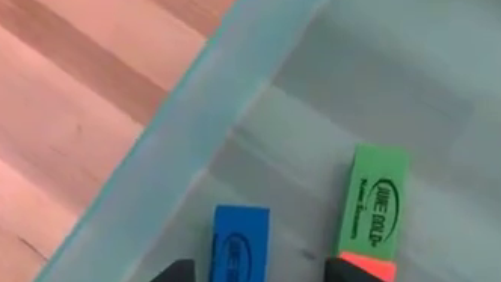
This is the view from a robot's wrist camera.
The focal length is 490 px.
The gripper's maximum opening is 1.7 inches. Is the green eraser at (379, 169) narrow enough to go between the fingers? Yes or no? Yes
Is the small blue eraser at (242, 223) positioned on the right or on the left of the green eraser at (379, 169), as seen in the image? Left
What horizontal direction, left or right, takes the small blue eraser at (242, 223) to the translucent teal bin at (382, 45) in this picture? Right
